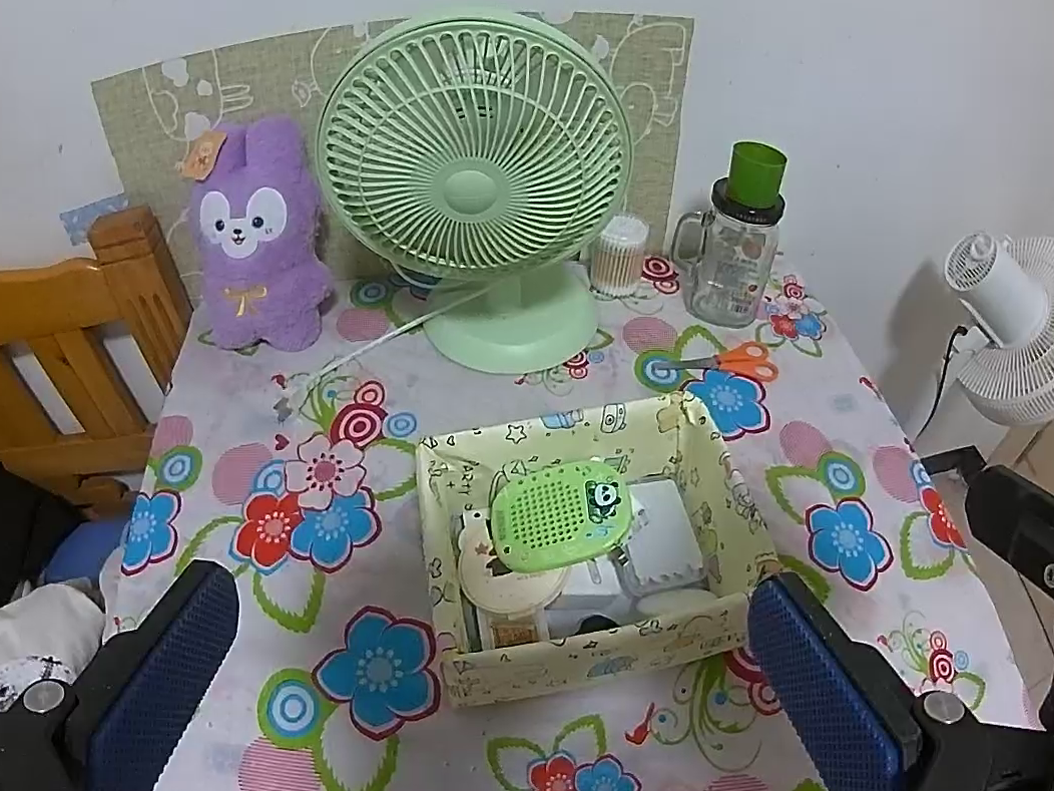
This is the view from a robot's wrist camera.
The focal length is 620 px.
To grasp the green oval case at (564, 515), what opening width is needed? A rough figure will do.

I'd say 94mm.

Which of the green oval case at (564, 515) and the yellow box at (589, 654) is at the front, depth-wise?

The yellow box, I think.

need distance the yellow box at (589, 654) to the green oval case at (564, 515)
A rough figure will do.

It comes to 102mm.

